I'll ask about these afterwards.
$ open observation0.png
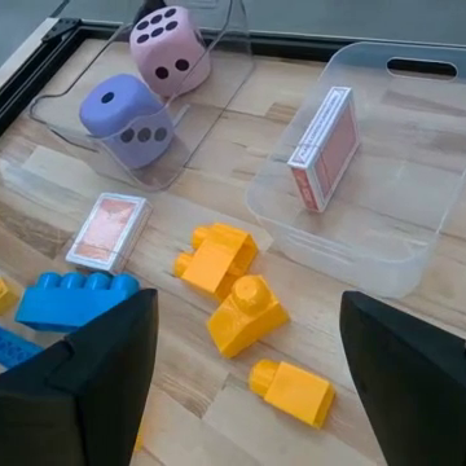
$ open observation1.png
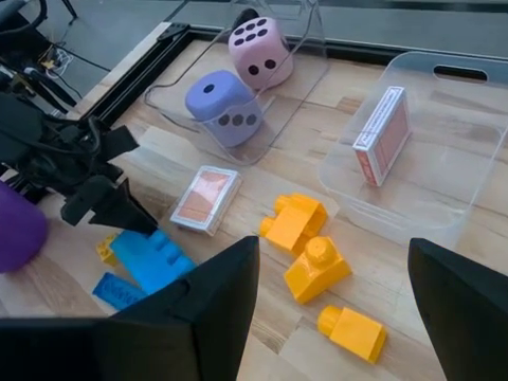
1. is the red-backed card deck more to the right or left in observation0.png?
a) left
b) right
a
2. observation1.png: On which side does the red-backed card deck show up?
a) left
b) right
b
